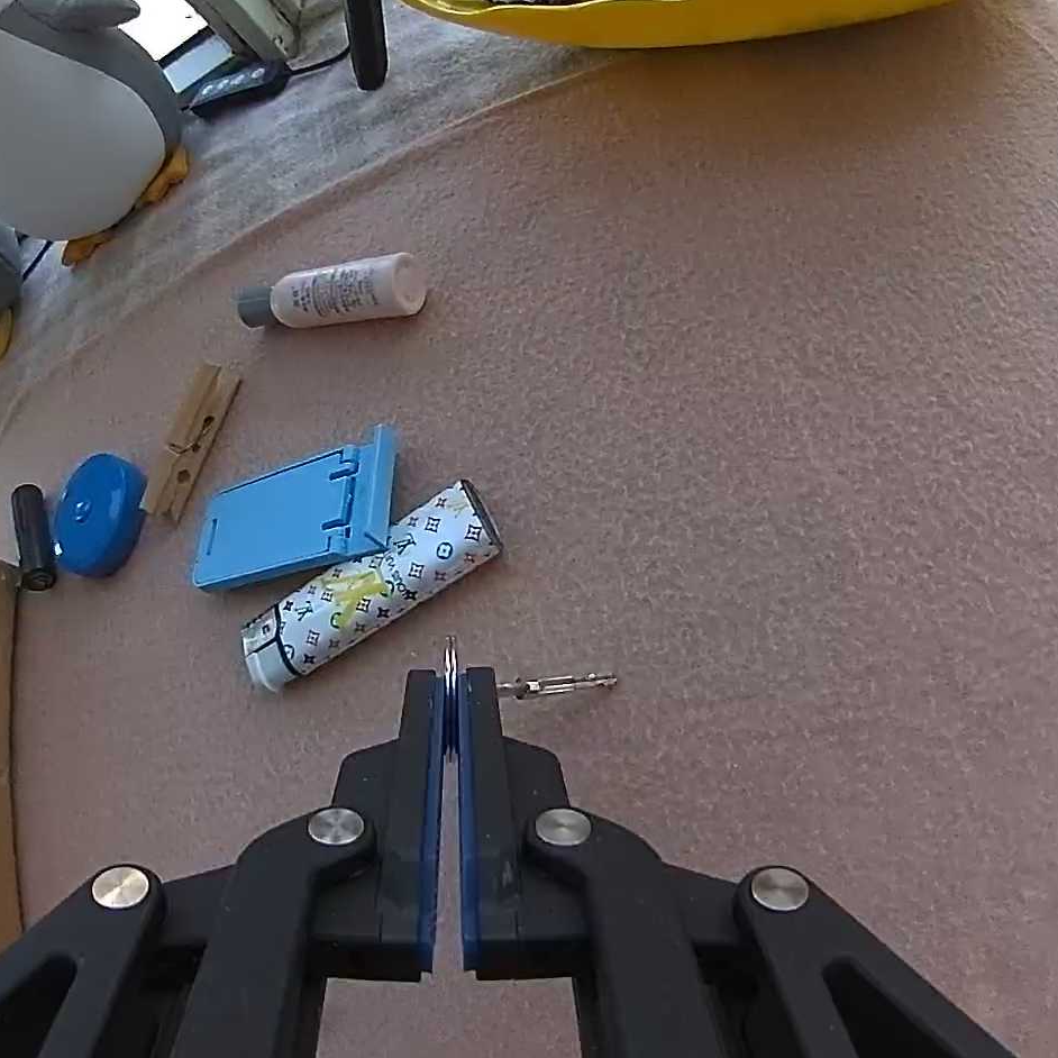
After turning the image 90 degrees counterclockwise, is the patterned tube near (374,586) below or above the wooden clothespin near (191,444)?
above
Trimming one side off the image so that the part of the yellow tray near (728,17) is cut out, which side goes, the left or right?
right
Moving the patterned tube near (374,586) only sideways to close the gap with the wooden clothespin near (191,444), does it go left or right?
left
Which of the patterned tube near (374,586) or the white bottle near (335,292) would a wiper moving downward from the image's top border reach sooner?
the white bottle
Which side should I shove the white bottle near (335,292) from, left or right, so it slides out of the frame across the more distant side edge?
left
